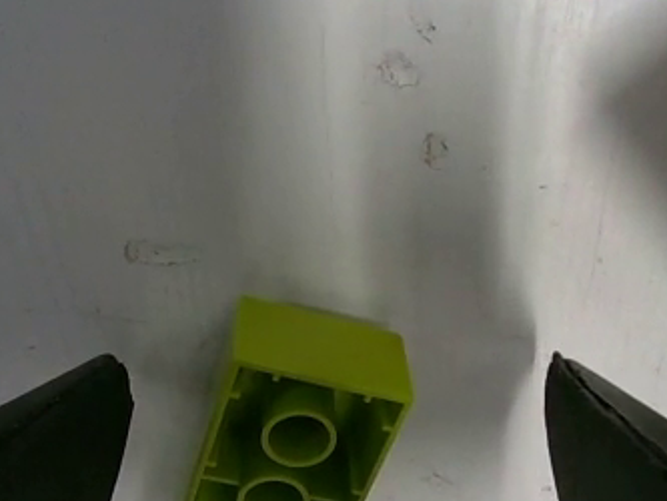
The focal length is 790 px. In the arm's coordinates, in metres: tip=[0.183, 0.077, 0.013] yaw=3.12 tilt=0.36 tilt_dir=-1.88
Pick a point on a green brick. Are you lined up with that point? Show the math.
Green brick: pixel (317, 385)
Where the gripper would land: (335, 373)
Offset right in the image ≈ -0.004 m
Offset up in the image ≈ 0.006 m
Image right, in the arm's axes = (cos(yaw), sin(yaw)) = (cos(3.12), sin(3.12)) = (-1.000, 0.022)
Image up, in the arm's axes = (-sin(yaw), cos(yaw)) = (-0.022, -1.000)
Move = offset right × image right + offset up × image up = -0.004 × (-1.000, 0.022) + 0.006 × (-0.022, -1.000) = (0.004, -0.006) m
Target = tip + move = (0.183, 0.077) + (0.004, -0.006) = (0.187, 0.071) m
Length of the move = √(0.004² + (-0.006)²) = 0.007 m
Lined up (within 0.02 m)? 0.007 < 0.02, so yes
